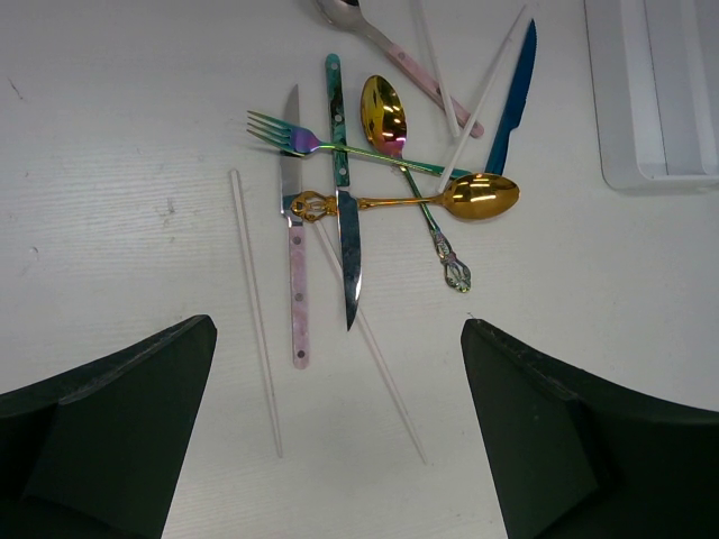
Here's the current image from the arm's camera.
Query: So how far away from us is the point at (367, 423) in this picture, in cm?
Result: 37.2 centimeters
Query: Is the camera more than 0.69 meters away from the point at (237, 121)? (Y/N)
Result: N
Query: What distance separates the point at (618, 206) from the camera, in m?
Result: 0.462 meters
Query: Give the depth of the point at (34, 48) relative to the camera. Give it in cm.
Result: 31.3 centimeters
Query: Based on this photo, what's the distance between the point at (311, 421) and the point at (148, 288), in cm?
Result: 16.5 centimeters
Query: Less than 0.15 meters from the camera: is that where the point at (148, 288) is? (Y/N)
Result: N
